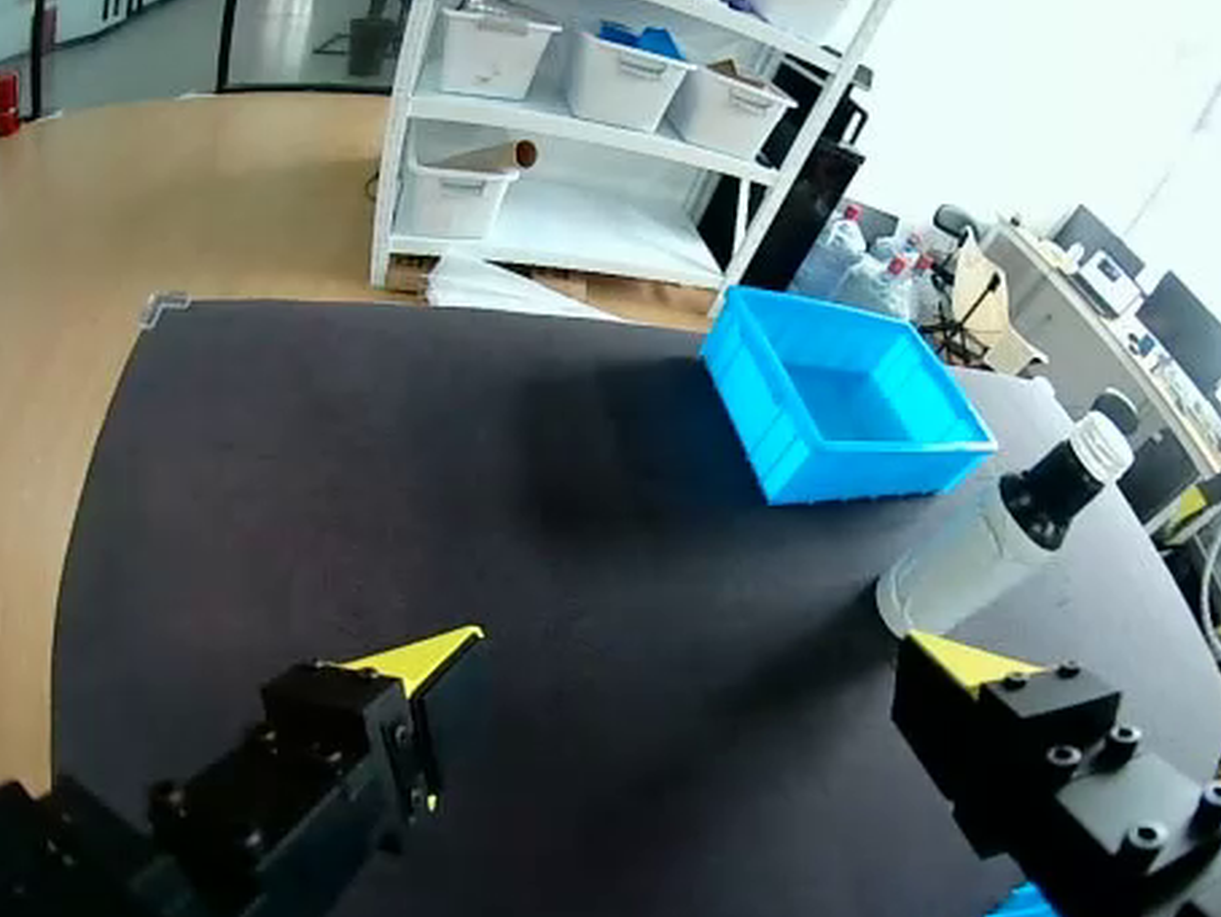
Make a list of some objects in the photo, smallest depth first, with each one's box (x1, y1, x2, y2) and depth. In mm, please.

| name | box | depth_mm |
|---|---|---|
| clear bottle | [877, 411, 1132, 637] | 286 |
| blue plastic bin | [702, 288, 995, 506] | 517 |
| white storage bin | [441, 8, 562, 99] | 1067 |
| white metal shelf | [409, 67, 777, 186] | 1197 |
| white storage bin | [567, 32, 694, 132] | 1200 |
| white storage bin | [395, 151, 519, 239] | 1307 |
| white storage bin | [670, 67, 796, 159] | 1336 |
| white metal shelf | [393, 175, 723, 290] | 1595 |
| office chair | [922, 237, 1049, 374] | 1789 |
| clear bottle | [788, 204, 866, 298] | 1906 |
| computer monitor | [1052, 204, 1146, 280] | 2361 |

